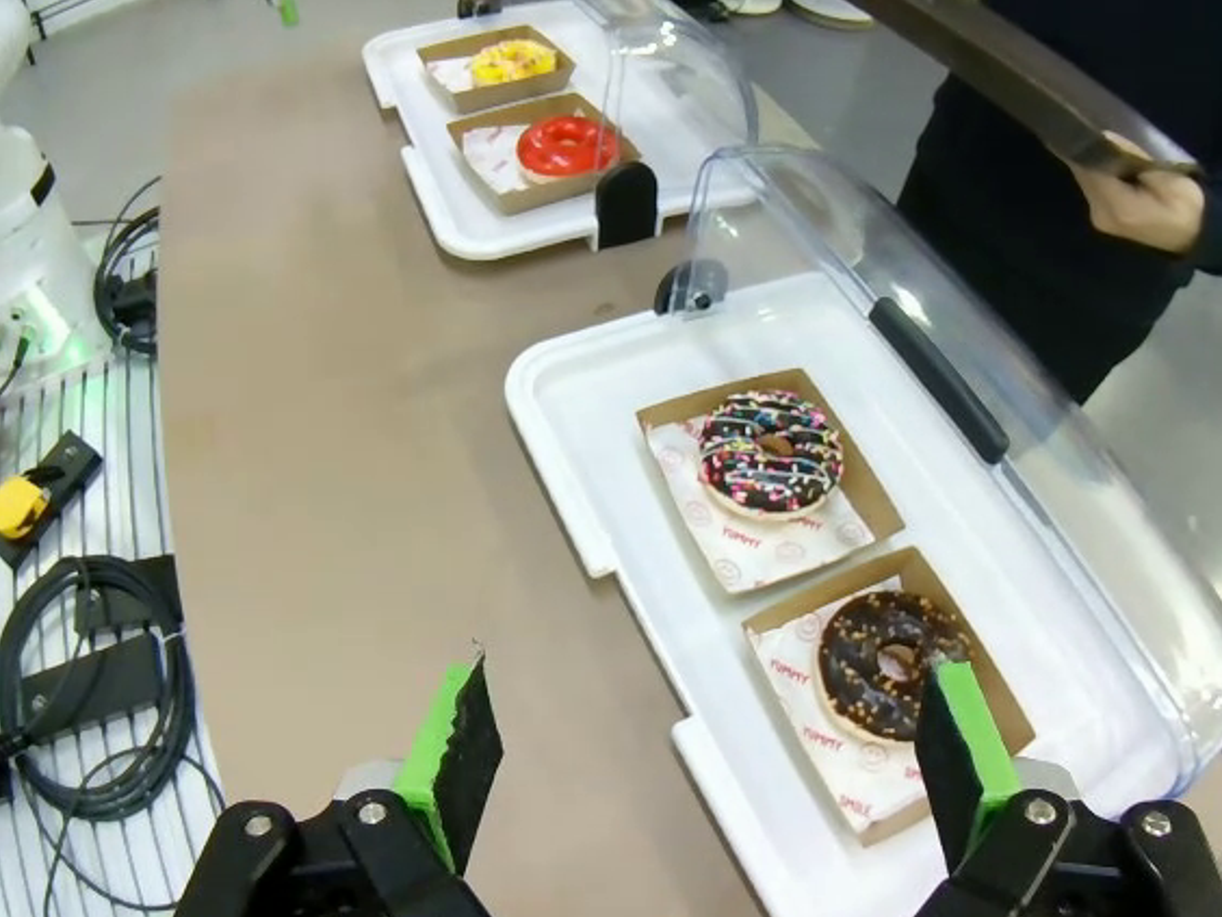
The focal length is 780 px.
Question: Reading the image from its right edge, does the sprinkled chocolate donut @ [768, 445] come later than the red-iced donut @ [566, 144]?
Answer: no

Question: Reading this image like a line of English text, which would you reach first, the dark chocolate donut @ [893, 621] or the red-iced donut @ [566, 144]?
Answer: the red-iced donut

Question: Would a gripper entering from the left border of the photo reach the dark chocolate donut @ [893, 621] sooner than one entering from the right border?
Answer: no

